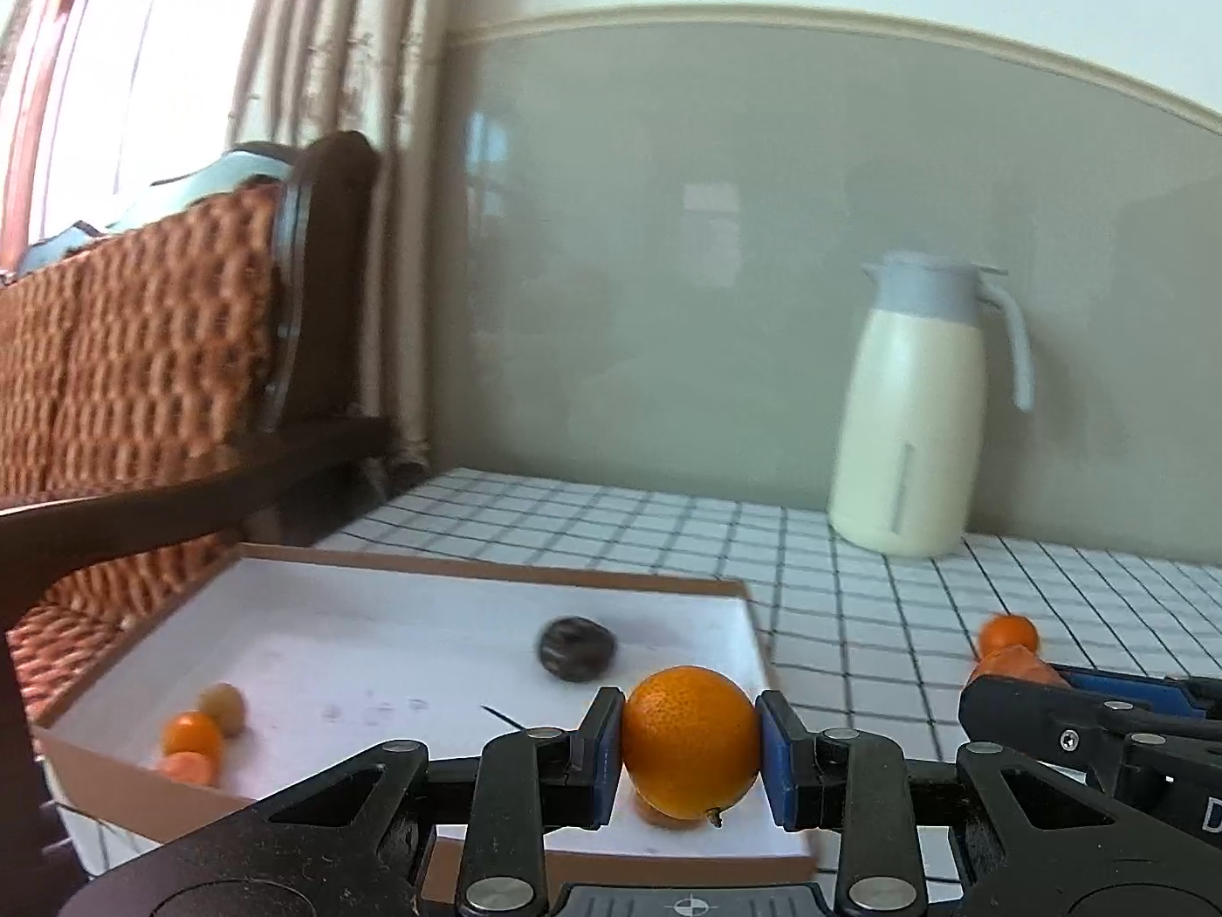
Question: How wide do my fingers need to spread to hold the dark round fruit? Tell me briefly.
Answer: Something like 1.6 in.

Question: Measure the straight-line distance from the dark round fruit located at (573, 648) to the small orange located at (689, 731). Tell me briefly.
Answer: Looks like 8.7 in.

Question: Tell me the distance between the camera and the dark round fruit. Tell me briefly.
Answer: The depth is 13.5 in.

